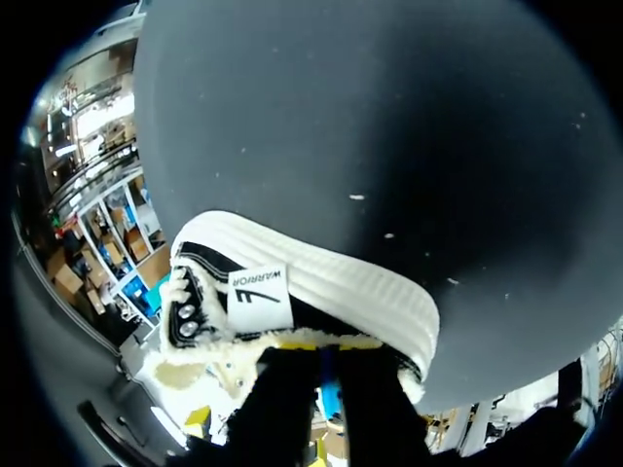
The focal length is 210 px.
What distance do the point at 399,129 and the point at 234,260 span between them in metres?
0.116

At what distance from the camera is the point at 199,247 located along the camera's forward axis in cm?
13.8

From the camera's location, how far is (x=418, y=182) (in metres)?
0.073

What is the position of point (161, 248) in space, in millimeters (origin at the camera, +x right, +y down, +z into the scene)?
(-2191, -2, 2096)

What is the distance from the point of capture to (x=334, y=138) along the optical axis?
3.15 inches

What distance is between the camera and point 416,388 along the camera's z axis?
0.076 m

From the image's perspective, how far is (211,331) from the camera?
0.086 m

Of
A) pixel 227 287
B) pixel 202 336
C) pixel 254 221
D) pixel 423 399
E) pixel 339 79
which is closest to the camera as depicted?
pixel 339 79

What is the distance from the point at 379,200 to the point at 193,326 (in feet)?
0.374

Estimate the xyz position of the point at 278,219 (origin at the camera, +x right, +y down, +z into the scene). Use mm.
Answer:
(-30, -19, 129)

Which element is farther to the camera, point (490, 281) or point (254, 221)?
point (254, 221)

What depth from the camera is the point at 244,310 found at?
9.8 cm

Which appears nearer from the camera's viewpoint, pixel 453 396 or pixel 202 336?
pixel 202 336

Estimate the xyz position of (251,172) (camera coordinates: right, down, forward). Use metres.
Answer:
(-0.047, -0.049, 0.118)

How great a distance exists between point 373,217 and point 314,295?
0.048 m

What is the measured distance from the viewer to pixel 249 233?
0.135 metres

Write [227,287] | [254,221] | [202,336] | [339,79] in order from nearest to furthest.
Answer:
1. [339,79]
2. [202,336]
3. [227,287]
4. [254,221]

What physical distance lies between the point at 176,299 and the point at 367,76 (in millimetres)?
160

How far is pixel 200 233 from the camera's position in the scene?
14.5 cm

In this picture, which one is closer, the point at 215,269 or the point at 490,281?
the point at 490,281

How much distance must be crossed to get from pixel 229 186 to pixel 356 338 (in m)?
0.135

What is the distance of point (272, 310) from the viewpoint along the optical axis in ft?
0.320

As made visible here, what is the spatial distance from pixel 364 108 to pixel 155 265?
9.928 ft
